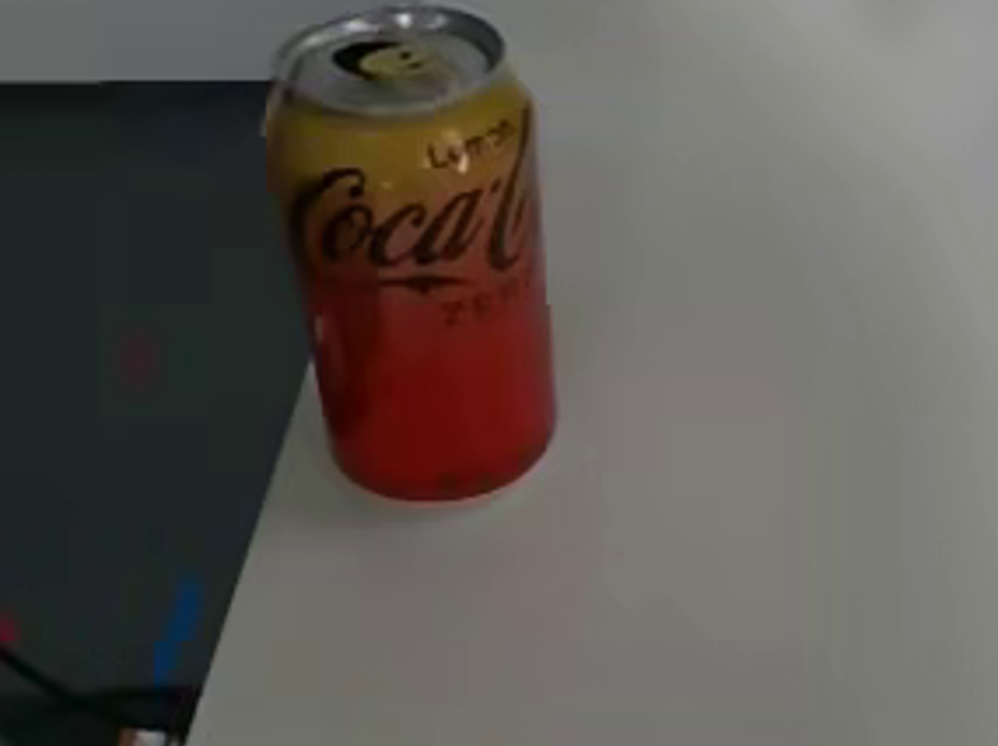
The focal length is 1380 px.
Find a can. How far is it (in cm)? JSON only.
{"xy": [407, 180], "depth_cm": 30.7}
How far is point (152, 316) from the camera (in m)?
1.782
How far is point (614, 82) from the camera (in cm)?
56.6
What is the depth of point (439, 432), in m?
0.359
